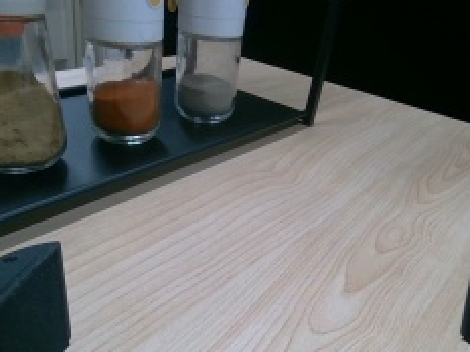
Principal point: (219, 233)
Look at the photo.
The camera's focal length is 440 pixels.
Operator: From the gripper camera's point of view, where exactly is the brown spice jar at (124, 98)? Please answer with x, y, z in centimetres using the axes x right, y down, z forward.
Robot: (-8.3, -11.9, 38.7)
